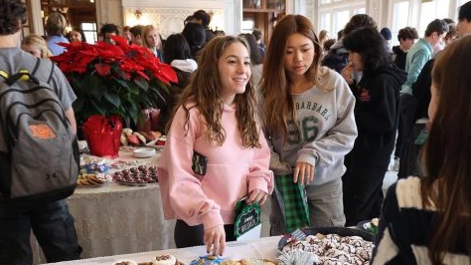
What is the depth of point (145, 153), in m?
2.691
